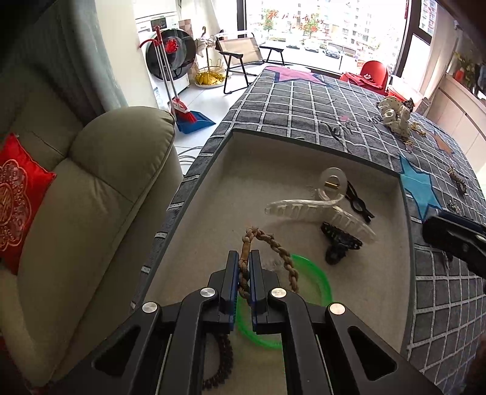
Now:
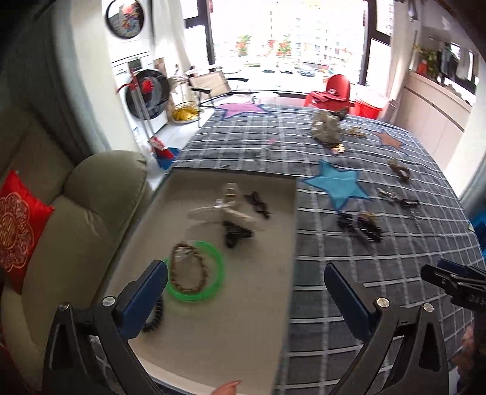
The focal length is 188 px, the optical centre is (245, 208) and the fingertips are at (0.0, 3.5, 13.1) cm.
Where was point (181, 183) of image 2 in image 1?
[243, 152]
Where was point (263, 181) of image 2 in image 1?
[357, 169]
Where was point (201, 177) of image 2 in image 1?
[272, 149]
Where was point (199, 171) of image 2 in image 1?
[271, 139]
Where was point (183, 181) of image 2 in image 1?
[245, 150]
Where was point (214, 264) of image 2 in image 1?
[310, 287]
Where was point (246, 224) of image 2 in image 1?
[359, 233]
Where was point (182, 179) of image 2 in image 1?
[244, 146]
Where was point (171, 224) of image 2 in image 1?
[229, 212]
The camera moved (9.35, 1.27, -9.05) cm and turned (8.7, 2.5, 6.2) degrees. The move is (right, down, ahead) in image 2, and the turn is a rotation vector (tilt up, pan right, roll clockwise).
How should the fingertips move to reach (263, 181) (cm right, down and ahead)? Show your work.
Same point in image 1: (357, 169)
Lens distortion: too large to triangulate
Depth by eye ≈ 28.5 cm
Right of the camera ≈ 2.9 cm
Down from the camera ≈ -4.1 cm
Offset = (right, down, depth) − fingertips = (2.9, -4.1, 28.5) − (0.0, 3.5, 13.1) = (2.9, -7.6, 15.4) cm
Is that point where the fingertips would close? no
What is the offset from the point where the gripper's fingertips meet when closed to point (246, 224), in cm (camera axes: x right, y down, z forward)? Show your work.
Same point in image 1: (359, 233)
Lens distortion: too large to triangulate
Depth by eye ≈ 23.5 cm
Right of the camera = (x − centre x) × depth / focal length = (246 − 245) × 23.5 / 188 = 0.1 cm
Down from the camera = (y − centre y) × depth / focal length = (224 − 208) × 23.5 / 188 = 2.0 cm
Offset = (right, down, depth) − fingertips = (0.1, 2.0, 23.5) − (0.0, 3.5, 13.1) = (0.1, -1.5, 10.4) cm
Is that point where the fingertips would close? no
